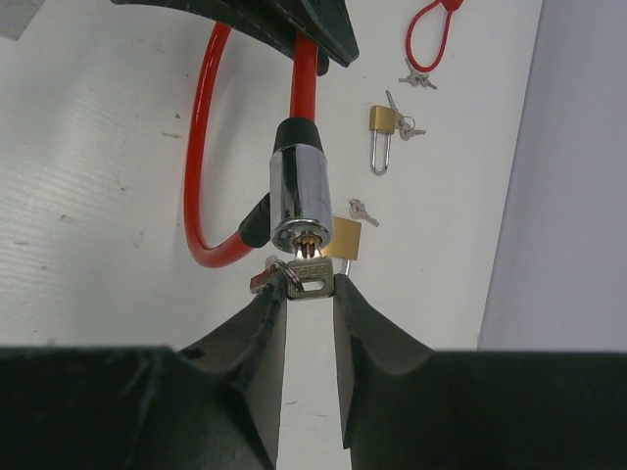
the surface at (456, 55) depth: 0.50 meters
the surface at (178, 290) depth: 0.31 meters
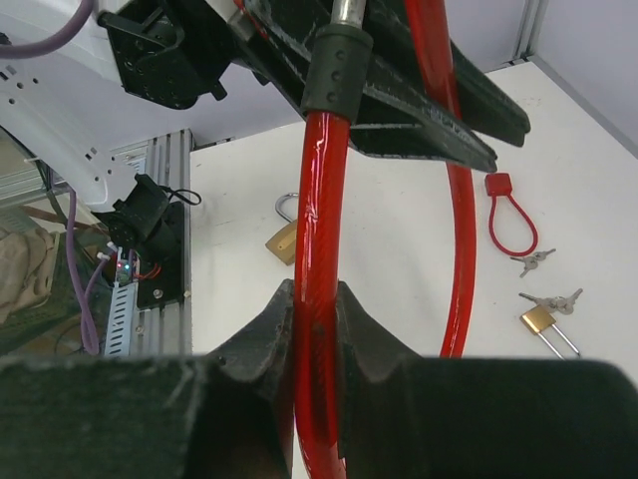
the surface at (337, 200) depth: 0.11 meters
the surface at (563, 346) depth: 0.44 meters
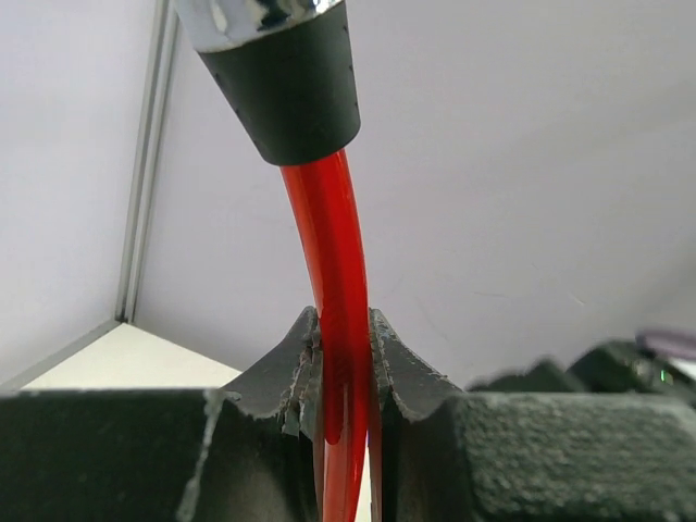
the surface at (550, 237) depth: 0.65 meters
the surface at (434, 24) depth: 0.59 meters
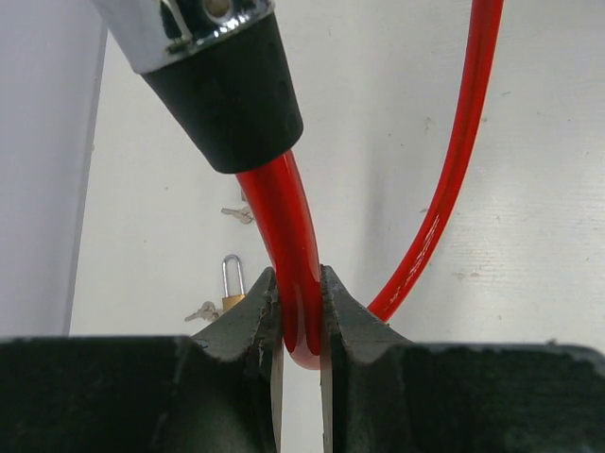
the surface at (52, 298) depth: 0.52 meters
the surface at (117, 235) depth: 0.50 meters
